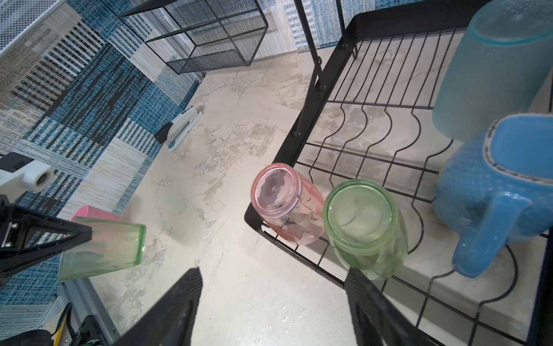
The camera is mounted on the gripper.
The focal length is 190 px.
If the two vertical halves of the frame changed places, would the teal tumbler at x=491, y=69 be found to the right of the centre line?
no
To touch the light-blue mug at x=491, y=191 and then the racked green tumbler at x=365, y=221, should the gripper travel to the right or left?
left
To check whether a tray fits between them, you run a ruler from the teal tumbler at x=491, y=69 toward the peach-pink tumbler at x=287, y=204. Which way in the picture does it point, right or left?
left
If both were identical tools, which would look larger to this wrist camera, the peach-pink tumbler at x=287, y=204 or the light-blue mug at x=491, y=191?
the light-blue mug
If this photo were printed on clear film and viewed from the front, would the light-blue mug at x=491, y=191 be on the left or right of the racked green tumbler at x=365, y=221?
right
